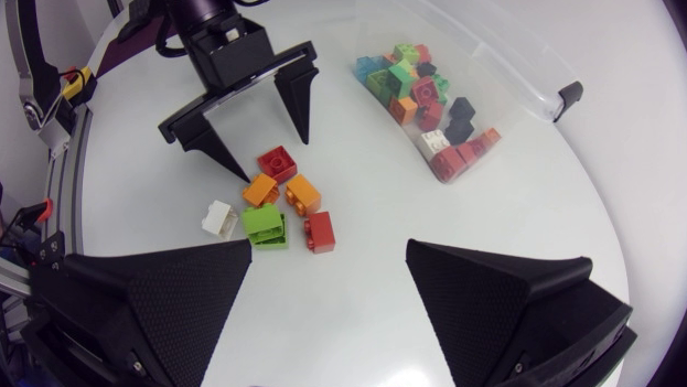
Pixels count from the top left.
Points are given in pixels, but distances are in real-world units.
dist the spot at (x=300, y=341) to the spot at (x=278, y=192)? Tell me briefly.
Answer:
approx 153 millimeters
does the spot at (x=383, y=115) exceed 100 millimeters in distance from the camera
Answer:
Yes.
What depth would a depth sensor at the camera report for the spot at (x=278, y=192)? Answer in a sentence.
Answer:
It's about 257 millimeters away.
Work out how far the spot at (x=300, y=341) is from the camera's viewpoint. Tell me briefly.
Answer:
204 millimeters or so.
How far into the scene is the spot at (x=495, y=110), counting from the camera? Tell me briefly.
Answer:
Roughly 171 millimeters from the viewpoint.
